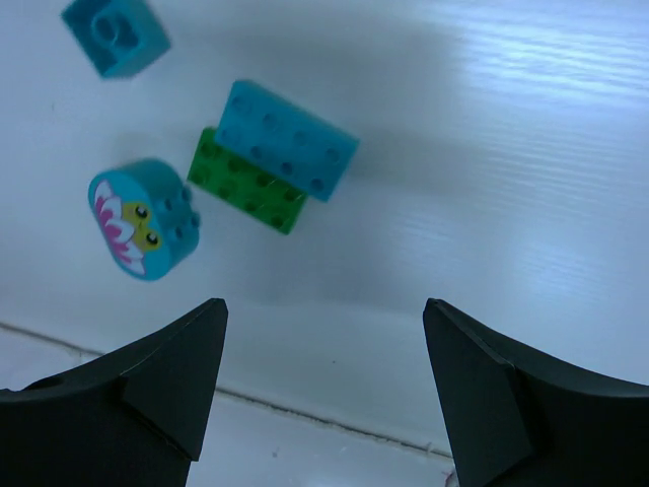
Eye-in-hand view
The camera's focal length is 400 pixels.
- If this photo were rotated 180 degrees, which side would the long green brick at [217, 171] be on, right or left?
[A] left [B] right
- [B] right
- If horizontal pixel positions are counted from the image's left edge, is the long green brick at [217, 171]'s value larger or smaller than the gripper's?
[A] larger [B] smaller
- [B] smaller
